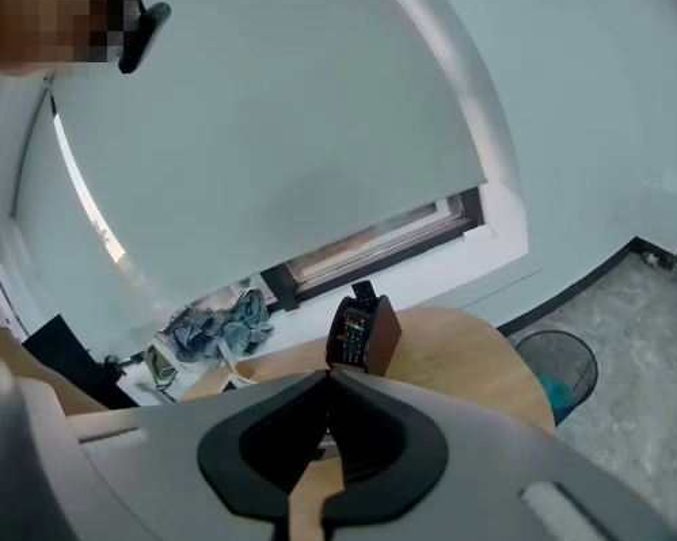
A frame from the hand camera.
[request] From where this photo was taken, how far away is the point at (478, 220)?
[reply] Around 81.3 cm.
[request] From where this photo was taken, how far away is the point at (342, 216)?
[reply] Around 72.1 cm.
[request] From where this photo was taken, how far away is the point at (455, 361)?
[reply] Around 35.4 cm.
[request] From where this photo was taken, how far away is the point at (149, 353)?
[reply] Around 87.3 cm.
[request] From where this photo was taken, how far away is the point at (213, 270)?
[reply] Around 86.4 cm.
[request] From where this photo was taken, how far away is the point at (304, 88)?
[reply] Around 53.7 cm.
